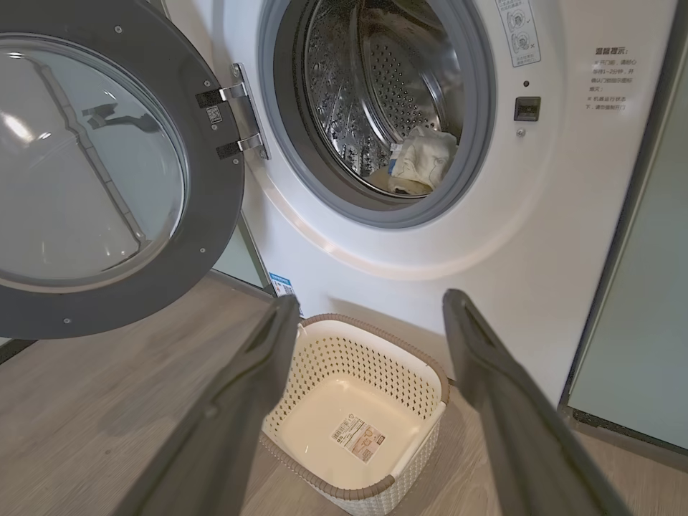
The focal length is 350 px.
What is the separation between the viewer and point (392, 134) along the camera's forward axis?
0.758m

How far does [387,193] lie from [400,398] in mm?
351

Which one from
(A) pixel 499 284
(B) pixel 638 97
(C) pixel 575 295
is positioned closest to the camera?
(B) pixel 638 97

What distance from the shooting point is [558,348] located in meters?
0.430

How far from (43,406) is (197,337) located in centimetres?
36.4

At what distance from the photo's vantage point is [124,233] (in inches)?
20.04

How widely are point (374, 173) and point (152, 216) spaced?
39.2 cm

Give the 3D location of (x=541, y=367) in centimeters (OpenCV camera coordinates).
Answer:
(27.4, 15.2, 46.6)

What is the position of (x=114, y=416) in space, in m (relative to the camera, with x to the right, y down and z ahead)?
(-0.483, 0.333, 0.763)

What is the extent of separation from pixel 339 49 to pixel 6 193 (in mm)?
575

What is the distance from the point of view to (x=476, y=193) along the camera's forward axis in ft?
1.303

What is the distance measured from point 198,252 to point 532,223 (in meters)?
0.483

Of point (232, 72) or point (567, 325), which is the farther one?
point (232, 72)

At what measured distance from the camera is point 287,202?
2.026 feet

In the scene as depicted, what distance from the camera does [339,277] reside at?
63.8cm

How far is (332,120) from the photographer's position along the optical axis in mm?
718

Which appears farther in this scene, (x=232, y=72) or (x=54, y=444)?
(x=54, y=444)

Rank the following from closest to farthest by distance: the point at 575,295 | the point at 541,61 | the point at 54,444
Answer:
the point at 541,61
the point at 575,295
the point at 54,444

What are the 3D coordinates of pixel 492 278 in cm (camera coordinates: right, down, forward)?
(18.6, 2.6, 42.7)

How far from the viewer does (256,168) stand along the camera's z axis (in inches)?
23.78

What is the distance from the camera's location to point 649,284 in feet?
1.041

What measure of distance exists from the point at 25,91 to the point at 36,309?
0.267 metres

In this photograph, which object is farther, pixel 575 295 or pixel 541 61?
pixel 575 295
